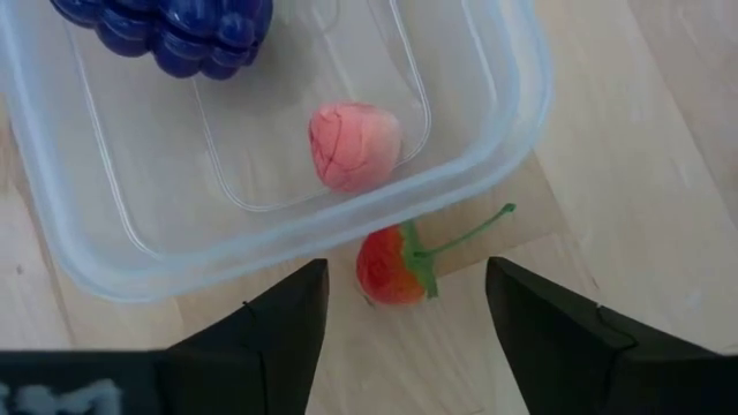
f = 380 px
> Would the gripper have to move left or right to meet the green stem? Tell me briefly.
The answer is right.
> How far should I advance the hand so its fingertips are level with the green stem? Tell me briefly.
About 2.0 centimeters along the axis.
